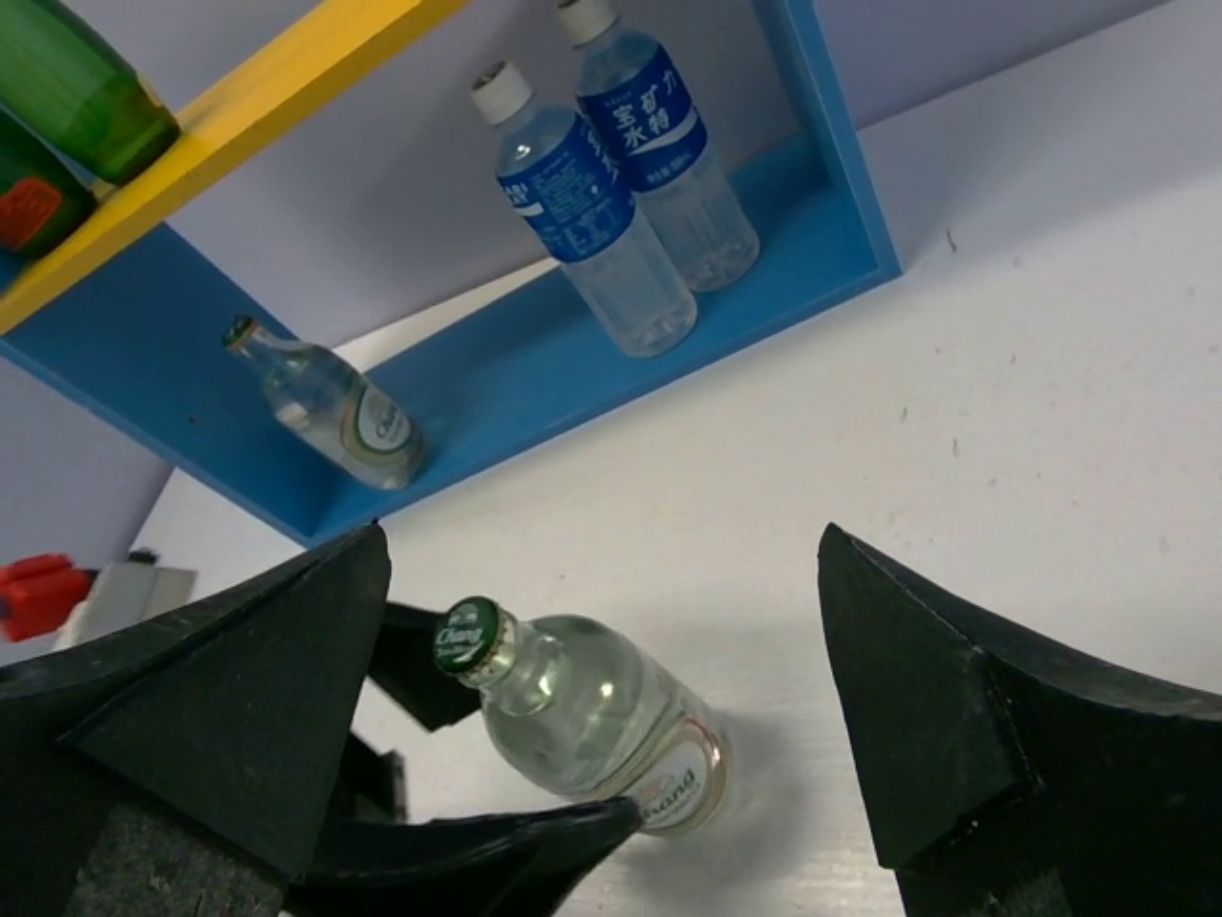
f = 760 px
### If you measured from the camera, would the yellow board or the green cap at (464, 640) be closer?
the green cap

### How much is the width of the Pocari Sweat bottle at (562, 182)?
around 0.060 metres

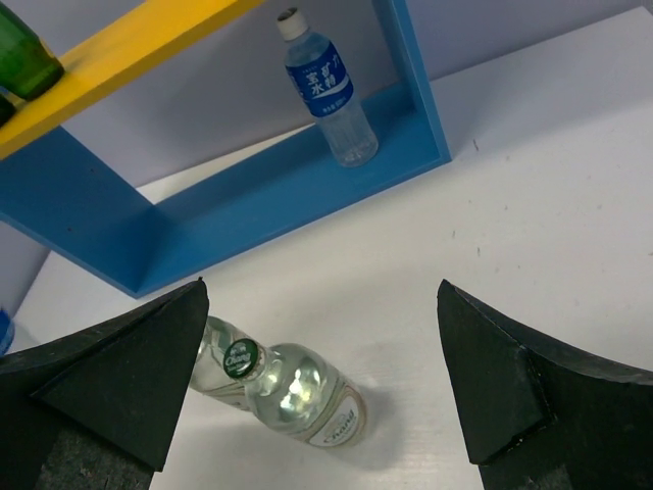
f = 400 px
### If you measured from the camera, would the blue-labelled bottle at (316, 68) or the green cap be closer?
the green cap

